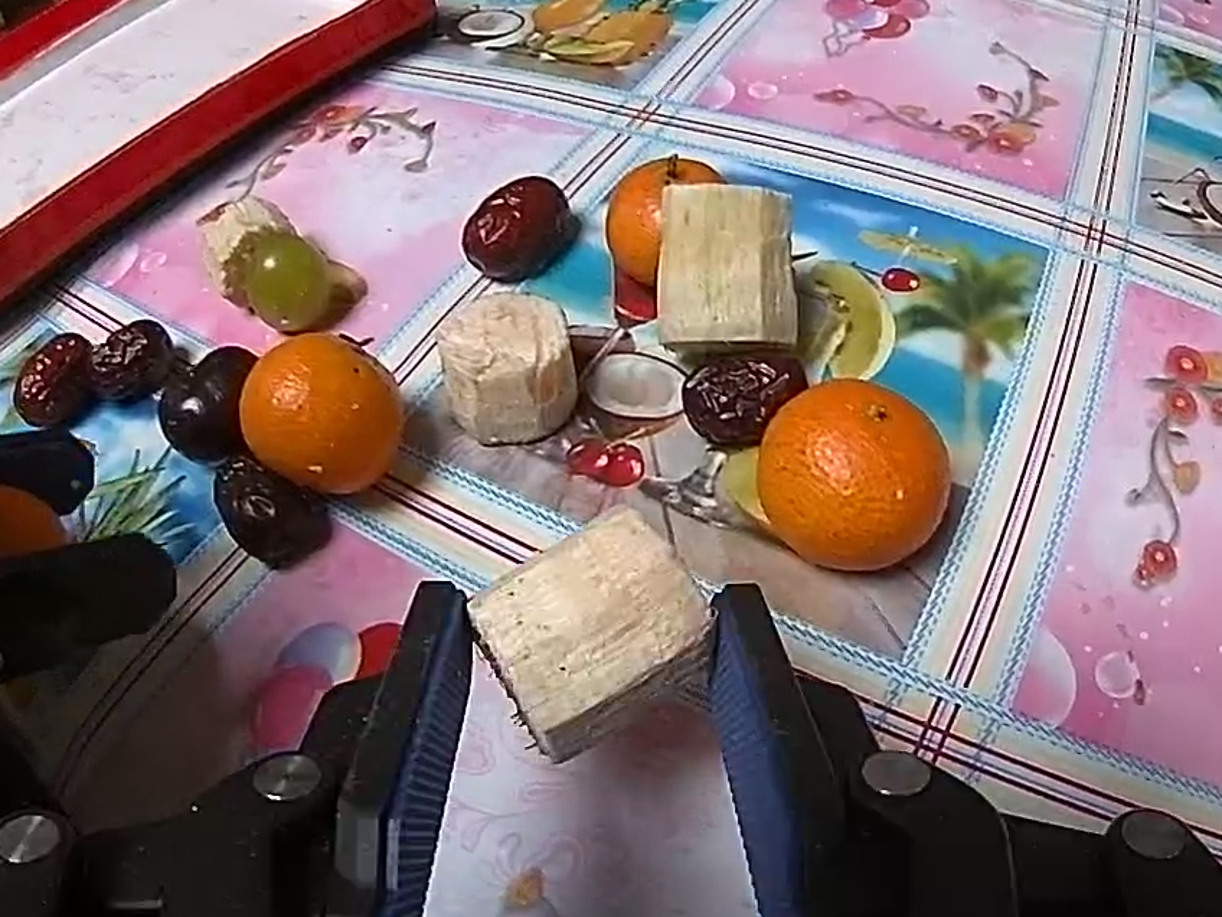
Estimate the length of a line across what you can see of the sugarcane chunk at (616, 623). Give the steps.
Real span ≈ 2.8 cm
Endpoints: (503, 686), (696, 580)
Apparent span = √((696 - 503)² + (686 - 580)²) = 220 px
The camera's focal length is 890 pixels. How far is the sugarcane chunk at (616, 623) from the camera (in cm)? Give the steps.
Distance from the camera = focal length × real span / apparent span = 890 × 2.8 / 220 = 11.3 cm
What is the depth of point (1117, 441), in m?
0.176
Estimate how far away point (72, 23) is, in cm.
39.2
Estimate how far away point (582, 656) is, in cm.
10.8
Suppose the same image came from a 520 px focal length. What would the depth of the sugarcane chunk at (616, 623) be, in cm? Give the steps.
Distance from the camera = focal length × real span / apparent span = 520 × 2.8 / 220 = 6.6 cm
